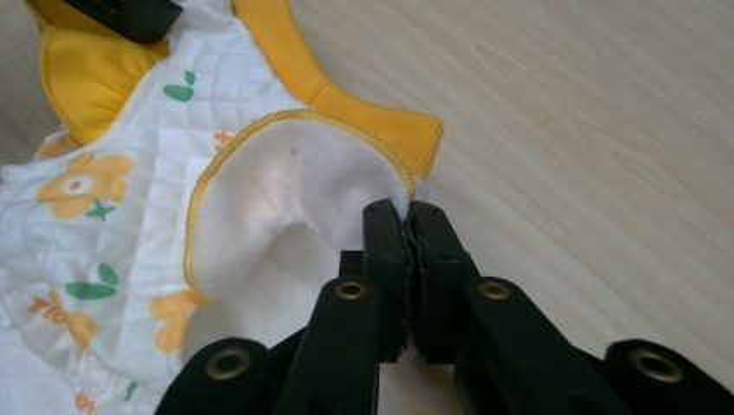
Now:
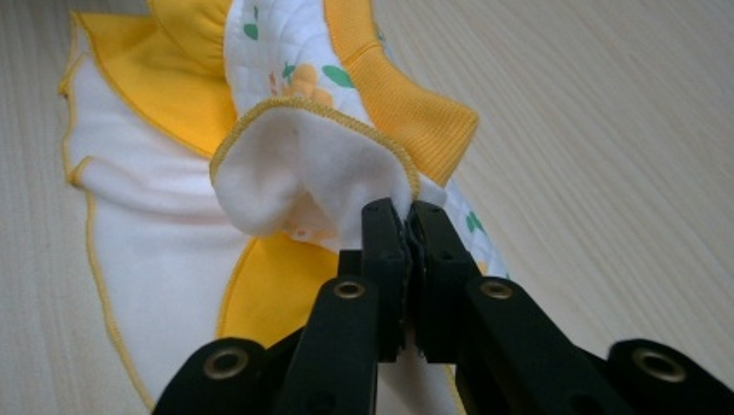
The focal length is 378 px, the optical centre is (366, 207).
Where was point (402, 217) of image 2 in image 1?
moved
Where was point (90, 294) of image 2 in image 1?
out of view
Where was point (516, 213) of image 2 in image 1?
hidden
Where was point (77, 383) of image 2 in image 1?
out of view
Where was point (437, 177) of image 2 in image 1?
moved
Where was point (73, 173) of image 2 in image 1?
out of view
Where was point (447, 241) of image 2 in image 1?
on the gripper
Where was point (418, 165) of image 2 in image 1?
moved
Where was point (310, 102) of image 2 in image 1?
moved
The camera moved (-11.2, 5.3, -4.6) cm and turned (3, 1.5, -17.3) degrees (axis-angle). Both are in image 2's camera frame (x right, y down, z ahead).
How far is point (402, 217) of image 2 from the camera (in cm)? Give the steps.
Match in image 1: it moved, so can't triangulate
Depth: about 9.8 cm
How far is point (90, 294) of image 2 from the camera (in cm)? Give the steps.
Match in image 1: out of view, so can't triangulate
Depth: about 15.9 cm
